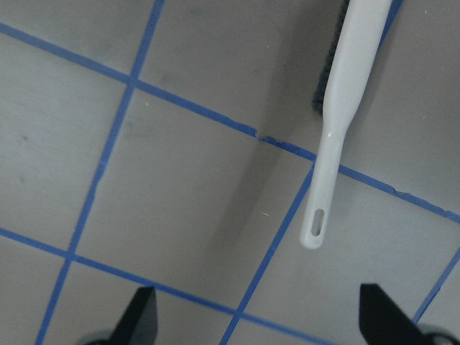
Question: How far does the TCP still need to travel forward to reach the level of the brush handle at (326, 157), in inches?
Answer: about 7.8 in

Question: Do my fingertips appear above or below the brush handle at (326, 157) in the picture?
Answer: below

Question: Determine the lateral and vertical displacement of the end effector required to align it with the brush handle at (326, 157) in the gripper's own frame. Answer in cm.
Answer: 8.8 cm to the right; 5.6 cm up

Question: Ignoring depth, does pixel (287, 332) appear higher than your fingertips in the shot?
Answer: no

